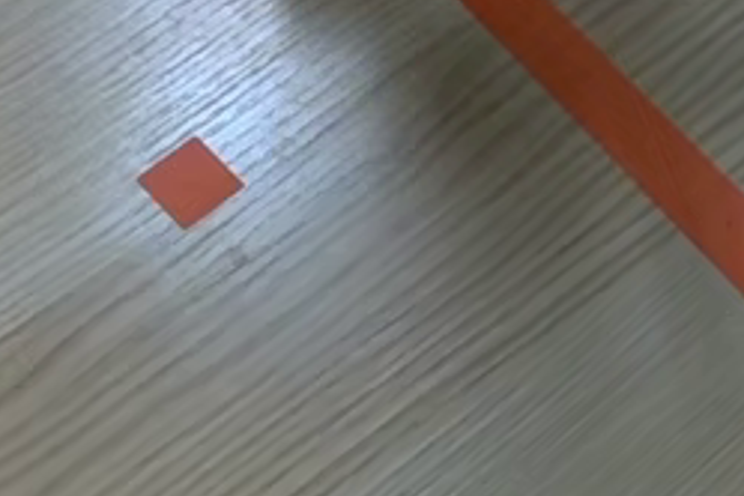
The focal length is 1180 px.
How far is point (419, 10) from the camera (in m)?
0.327
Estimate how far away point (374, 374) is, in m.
0.286
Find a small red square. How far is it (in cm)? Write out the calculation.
Pixel: (186, 180)
Edges: (163, 208), (216, 155)
Apparent size = sqrt((216 - 163)^2 + (208 - 155)^2) = 75 px
True size: about 2.0 cm
Distance = focal length * true size / apparent size = 1180 * 2.0 / 75 = 31.5 cm
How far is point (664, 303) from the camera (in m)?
0.290
